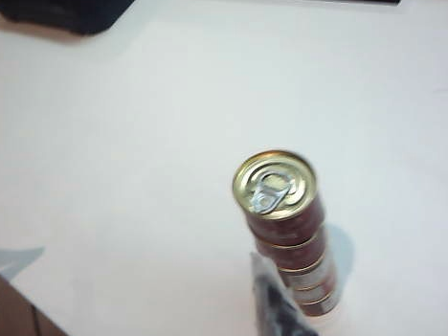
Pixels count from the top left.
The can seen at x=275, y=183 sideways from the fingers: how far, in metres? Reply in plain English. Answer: In the left-right direction, the can seen at x=275, y=183 is displaced from the claw by 0.080 m to the right.
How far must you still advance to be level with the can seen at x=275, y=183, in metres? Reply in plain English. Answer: The approach-axis offset between the TCP and the can seen at x=275, y=183 is 0.162 m.
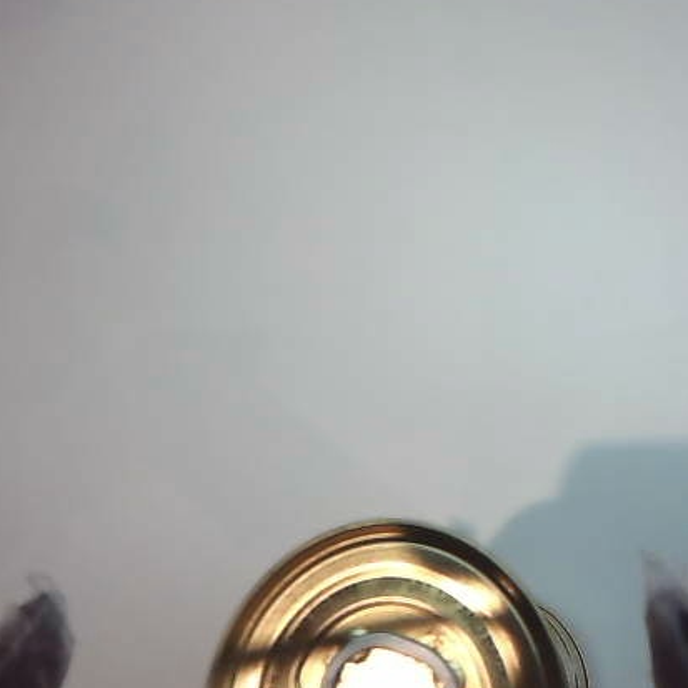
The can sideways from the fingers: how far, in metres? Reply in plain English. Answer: In the left-right direction, the can is displaced from the claw by 0.003 m to the right.
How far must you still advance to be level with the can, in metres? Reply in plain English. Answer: The approach-axis offset between the TCP and the can is 0.015 m.
